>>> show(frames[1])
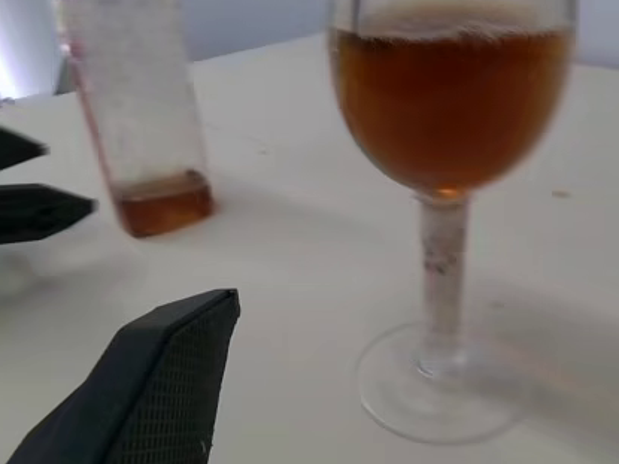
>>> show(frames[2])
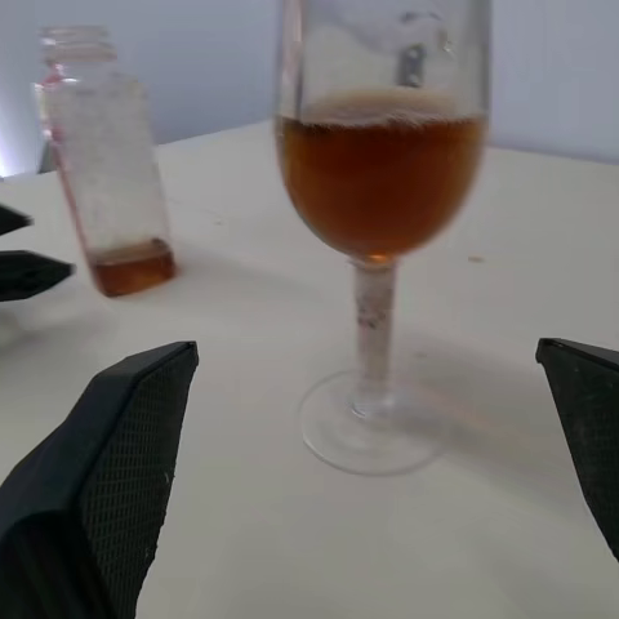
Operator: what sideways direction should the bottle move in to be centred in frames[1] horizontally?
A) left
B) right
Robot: B) right
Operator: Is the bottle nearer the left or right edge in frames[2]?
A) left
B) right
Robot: A) left
